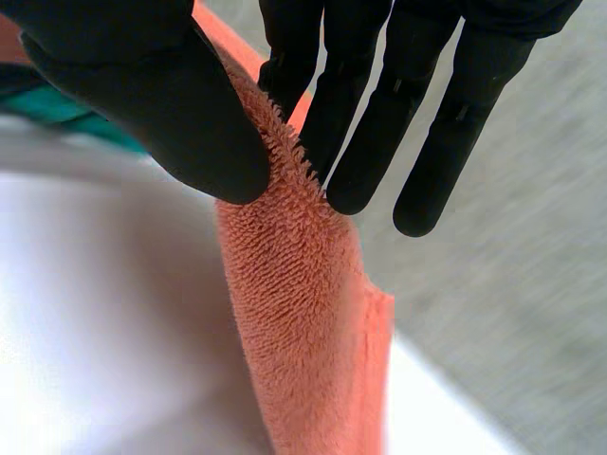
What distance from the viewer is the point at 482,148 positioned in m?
0.559

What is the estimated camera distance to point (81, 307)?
0.883 feet

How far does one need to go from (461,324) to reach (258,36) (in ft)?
2.162

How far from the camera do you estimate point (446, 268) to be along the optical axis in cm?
57.9

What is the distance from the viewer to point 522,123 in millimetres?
534

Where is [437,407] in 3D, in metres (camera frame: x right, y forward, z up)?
(0.175, 0.472, -0.233)

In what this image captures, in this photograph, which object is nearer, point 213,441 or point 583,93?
point 213,441

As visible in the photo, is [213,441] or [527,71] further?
[527,71]

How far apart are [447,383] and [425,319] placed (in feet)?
0.316

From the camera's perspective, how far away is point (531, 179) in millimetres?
527

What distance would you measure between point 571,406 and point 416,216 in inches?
21.69

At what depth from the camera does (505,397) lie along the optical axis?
1.756ft

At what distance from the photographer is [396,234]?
0.617m

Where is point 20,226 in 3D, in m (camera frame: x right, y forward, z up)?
(-0.225, 0.297, -0.001)

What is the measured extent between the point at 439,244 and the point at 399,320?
0.141 meters

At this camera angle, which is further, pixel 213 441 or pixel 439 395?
pixel 439 395

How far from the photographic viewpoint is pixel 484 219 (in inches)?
21.83

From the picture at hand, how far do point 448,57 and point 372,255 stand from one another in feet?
1.114

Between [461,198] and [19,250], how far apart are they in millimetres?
546

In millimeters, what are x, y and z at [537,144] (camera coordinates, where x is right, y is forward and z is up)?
(336, 524, 113)

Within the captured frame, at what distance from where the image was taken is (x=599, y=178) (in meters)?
0.490
